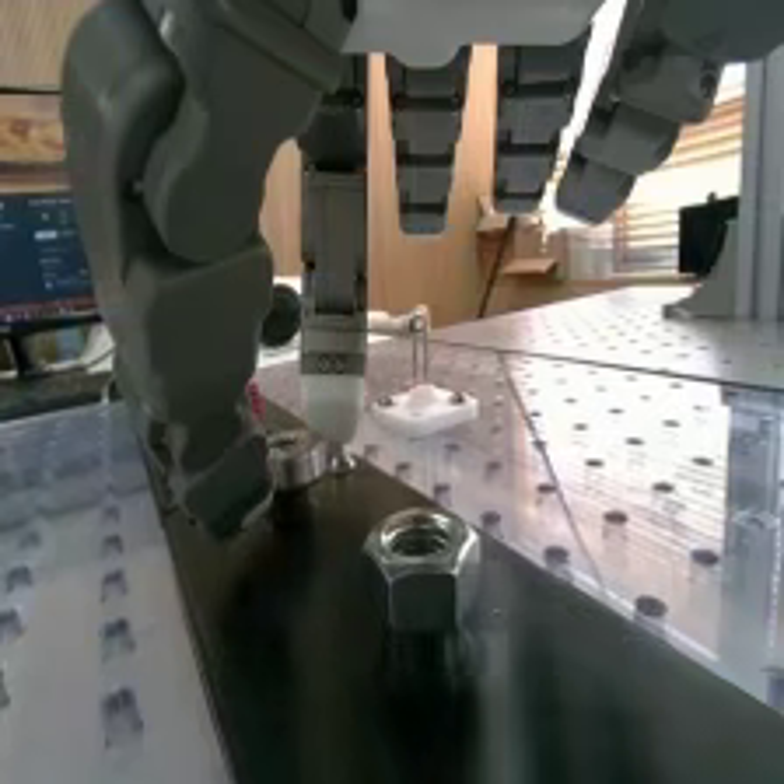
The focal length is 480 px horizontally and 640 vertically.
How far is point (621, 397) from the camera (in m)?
0.235
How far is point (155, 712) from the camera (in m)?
0.092
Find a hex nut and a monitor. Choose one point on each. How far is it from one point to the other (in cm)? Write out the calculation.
Hex nut: pixel (428, 561), depth ≈ 7.8 cm
Monitor: pixel (43, 271), depth ≈ 85.0 cm
Gap across the image ≈ 66.2 cm
Depth gap = 85.0 − 7.8 = 77.2 cm
Straight-line distance = √(gap across the image² + depth gap²) = √(66.2² + 77.2²) = 101.7 cm
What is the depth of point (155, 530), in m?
0.162
